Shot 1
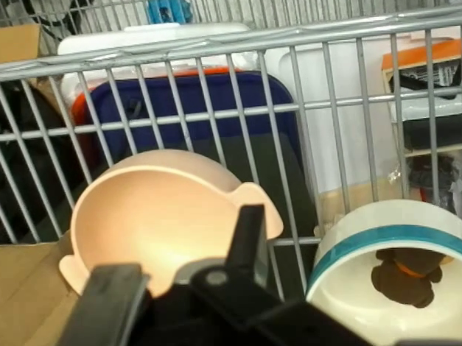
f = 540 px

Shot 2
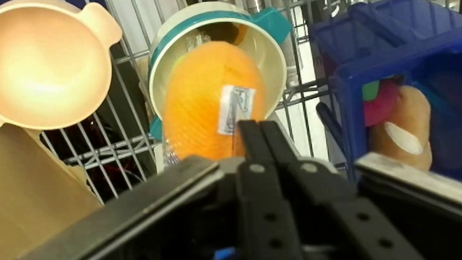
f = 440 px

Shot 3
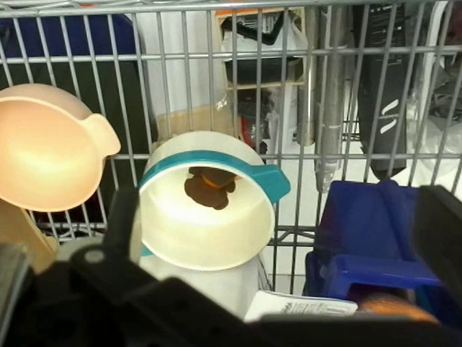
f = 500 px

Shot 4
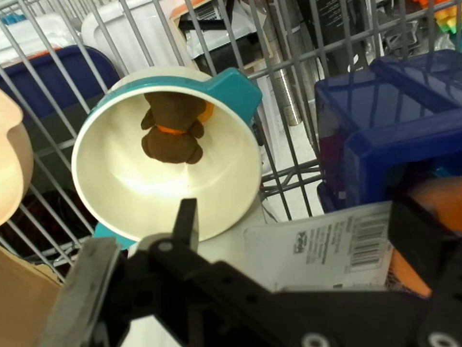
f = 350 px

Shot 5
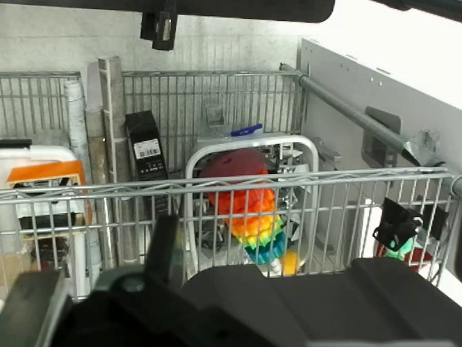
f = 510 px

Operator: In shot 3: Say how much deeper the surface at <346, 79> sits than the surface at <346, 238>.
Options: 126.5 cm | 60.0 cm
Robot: 60.0 cm
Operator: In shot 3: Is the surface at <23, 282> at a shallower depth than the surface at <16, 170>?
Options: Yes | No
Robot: Yes
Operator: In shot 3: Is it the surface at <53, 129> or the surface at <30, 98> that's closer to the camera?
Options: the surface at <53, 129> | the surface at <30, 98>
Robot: the surface at <30, 98>
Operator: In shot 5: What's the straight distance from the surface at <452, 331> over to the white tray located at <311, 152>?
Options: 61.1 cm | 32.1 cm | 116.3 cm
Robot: 61.1 cm
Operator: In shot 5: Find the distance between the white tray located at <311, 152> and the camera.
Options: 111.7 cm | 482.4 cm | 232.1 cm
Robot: 111.7 cm
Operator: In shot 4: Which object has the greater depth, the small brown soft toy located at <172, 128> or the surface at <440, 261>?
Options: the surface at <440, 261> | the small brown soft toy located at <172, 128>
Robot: the small brown soft toy located at <172, 128>
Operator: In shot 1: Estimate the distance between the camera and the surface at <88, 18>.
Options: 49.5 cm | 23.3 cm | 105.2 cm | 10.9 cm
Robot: 105.2 cm
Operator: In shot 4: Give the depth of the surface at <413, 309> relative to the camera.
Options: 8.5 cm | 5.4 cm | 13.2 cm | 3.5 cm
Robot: 8.5 cm
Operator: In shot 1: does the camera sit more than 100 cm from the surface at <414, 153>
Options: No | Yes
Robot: No
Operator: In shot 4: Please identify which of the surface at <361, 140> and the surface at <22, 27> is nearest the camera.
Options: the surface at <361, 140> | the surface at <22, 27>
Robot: the surface at <361, 140>
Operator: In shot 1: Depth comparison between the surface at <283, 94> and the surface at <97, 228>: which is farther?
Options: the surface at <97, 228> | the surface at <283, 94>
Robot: the surface at <283, 94>
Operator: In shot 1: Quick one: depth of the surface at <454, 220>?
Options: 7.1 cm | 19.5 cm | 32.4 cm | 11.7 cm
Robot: 32.4 cm
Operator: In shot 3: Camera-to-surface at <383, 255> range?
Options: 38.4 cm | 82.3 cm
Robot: 38.4 cm
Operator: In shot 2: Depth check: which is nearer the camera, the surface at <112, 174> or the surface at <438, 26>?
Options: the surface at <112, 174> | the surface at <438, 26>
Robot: the surface at <438, 26>
